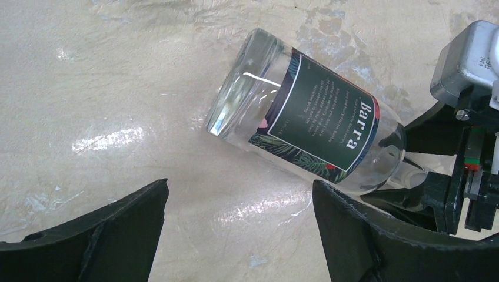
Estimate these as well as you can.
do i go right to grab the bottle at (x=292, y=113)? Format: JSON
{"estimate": true}
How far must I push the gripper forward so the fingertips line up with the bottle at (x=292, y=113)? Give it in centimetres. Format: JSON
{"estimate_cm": 4.1}
